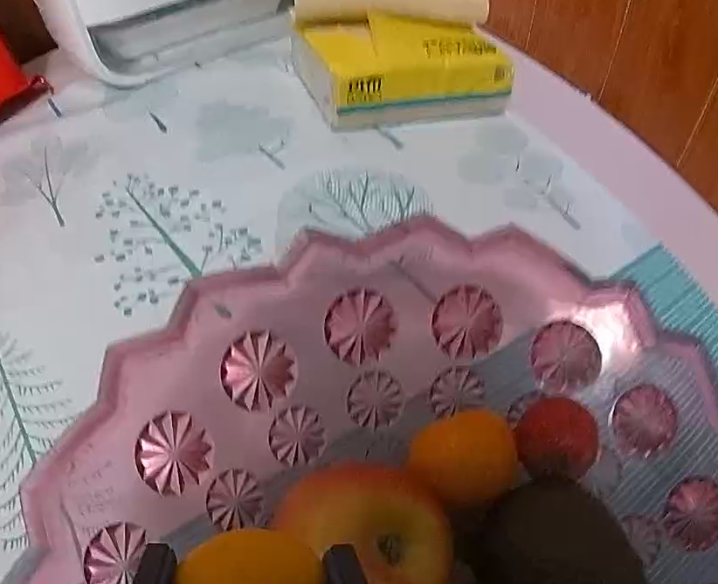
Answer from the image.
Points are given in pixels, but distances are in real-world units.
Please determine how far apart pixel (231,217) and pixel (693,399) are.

About 24.8cm, straight-line.

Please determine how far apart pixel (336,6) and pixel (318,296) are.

About 22.8cm, straight-line.

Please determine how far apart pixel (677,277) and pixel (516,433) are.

About 20.1cm, straight-line.

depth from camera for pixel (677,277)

I'd say 30.4cm.

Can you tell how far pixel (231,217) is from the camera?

I'd say 29.9cm.

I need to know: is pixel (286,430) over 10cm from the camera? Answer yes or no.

yes

